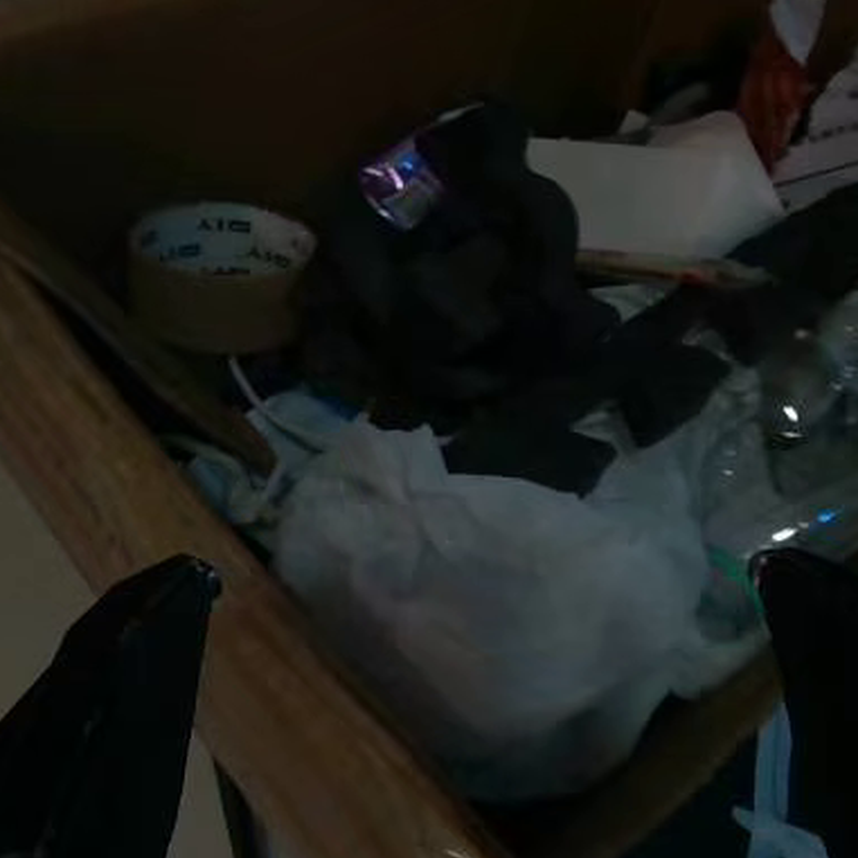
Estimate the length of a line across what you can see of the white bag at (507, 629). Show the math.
Actual size ≈ 11.5 cm
Edge pixels: (277, 563), (671, 676)
Size in pixels = sqrt((671 - 277)^2 + (676 - 563)^2) = 410 px
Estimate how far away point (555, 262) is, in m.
0.271
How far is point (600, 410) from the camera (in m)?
0.271
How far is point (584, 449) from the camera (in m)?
0.252
